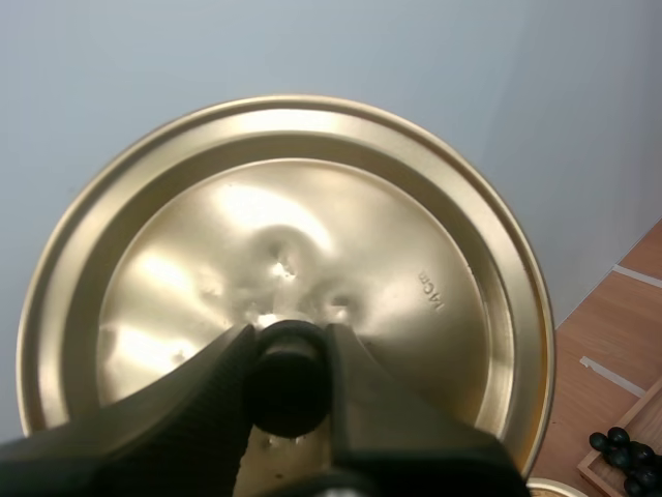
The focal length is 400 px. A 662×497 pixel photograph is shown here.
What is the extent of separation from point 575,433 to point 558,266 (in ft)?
0.732

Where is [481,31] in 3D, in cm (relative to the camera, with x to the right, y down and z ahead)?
(14.1, -21.3, 39.4)

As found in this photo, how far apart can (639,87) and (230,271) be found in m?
0.629

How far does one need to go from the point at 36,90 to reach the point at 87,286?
0.183 m

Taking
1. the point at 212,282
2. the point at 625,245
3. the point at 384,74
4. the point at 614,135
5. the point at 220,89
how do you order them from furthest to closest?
the point at 625,245 > the point at 614,135 > the point at 384,74 > the point at 220,89 > the point at 212,282

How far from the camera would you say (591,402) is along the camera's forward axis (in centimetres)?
53.0

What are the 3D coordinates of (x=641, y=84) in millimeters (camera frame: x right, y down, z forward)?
(406, -218, 533)

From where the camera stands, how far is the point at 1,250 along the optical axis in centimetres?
26.8

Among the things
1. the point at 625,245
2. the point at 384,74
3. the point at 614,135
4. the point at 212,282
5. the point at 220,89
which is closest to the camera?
the point at 212,282

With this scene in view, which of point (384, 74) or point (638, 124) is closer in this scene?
point (384, 74)

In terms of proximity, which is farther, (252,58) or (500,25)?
(500,25)

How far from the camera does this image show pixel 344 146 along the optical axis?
0.497ft

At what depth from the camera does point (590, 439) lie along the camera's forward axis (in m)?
0.468

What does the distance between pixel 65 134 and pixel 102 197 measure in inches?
6.43

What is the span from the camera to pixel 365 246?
15.1 cm

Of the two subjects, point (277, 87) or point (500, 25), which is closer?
point (277, 87)

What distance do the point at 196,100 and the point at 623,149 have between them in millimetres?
572

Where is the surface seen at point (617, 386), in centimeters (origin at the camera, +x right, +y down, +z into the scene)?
(36.8, 18.4, 52.6)

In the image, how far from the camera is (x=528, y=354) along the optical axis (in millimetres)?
147

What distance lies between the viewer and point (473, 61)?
40.1 cm

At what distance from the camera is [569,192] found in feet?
1.765

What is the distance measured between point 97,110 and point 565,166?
1.706ft

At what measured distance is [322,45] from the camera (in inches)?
12.76
